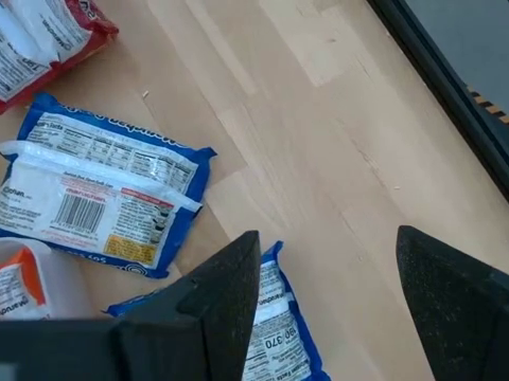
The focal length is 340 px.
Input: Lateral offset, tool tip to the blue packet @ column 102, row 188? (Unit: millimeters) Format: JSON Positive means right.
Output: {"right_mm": -150}
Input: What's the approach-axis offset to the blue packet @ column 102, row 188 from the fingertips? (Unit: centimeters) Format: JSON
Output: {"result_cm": 13.6}
